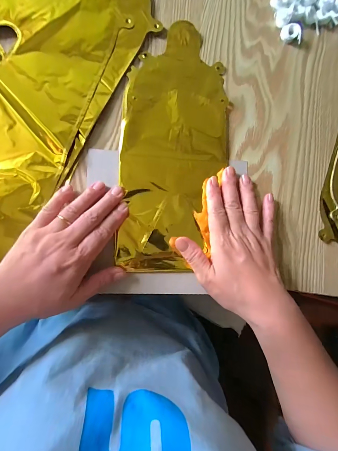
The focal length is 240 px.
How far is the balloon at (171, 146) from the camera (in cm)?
29.2
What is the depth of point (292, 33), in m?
0.308
